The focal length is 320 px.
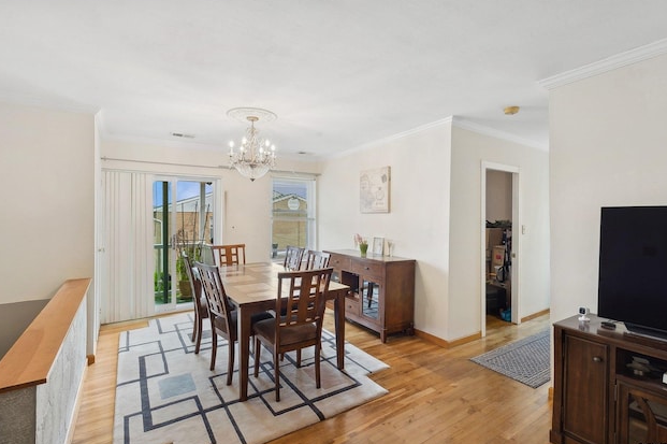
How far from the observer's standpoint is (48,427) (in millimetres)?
1507

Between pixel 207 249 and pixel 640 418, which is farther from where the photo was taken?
pixel 207 249

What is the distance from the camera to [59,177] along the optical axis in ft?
9.88

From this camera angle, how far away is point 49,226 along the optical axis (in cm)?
298

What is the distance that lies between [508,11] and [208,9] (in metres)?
1.55

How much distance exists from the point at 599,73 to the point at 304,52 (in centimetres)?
206

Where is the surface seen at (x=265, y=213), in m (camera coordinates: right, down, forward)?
(-1.14, -0.15, 5.40)

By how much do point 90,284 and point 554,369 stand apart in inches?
153

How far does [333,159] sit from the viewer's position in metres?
5.60

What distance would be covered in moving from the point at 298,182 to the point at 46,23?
4.31 metres

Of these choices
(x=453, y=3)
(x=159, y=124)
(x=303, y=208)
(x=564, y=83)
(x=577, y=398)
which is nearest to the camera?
(x=453, y=3)

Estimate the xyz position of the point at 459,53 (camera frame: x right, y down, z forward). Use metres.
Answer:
(0.82, -1.10, 2.09)

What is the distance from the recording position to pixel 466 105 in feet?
10.0

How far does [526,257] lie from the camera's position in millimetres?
4314

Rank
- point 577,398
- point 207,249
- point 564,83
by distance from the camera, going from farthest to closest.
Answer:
point 207,249 > point 564,83 > point 577,398

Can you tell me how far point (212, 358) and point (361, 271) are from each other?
6.29 feet

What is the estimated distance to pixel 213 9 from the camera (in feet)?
5.40

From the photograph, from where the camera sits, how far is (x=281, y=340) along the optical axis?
98.5 inches

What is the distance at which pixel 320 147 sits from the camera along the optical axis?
5.00m

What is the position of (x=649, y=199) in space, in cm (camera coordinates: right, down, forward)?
(200, -14, 203)

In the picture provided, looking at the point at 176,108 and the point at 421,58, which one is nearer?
the point at 421,58

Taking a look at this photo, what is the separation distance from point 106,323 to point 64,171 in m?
2.23

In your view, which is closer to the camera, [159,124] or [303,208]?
[159,124]
